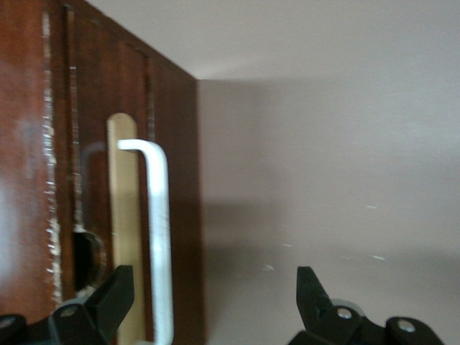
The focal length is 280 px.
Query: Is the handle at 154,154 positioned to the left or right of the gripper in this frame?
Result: Left.
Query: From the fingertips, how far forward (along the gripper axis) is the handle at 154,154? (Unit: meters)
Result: 0.036 meters.
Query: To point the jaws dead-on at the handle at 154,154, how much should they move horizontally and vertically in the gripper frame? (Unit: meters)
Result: 0.044 meters left, then 0.074 meters up.
